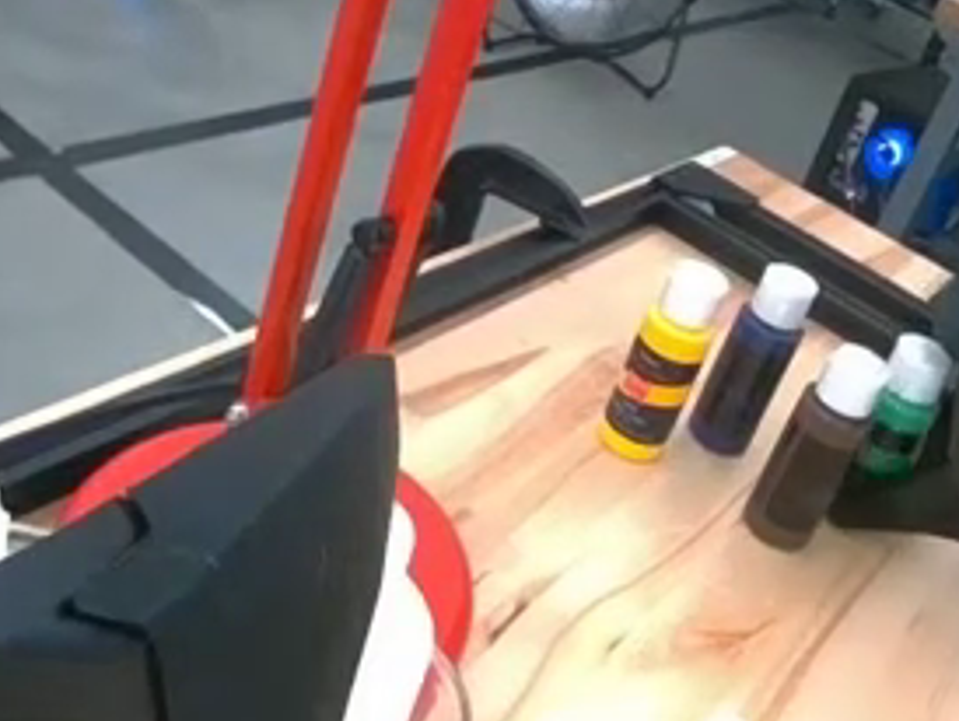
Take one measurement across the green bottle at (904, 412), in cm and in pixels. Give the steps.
Real size ≈ 6.9 cm
Endpoints: (883, 476), (929, 340)
Size in the image = √((929 − 883)² + (476 − 340)²) = 144 px
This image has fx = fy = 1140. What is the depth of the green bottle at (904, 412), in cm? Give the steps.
Distance from the camera = focal length × real size / size in the image = 1140 × 6.9 / 144 = 54.6 cm
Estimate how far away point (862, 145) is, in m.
2.64
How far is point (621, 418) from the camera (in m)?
0.55
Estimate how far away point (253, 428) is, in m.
0.09
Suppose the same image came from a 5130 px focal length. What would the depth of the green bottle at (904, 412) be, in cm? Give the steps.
Distance from the camera = focal length × real size / size in the image = 5130 × 6.9 / 144 = 245.8 cm
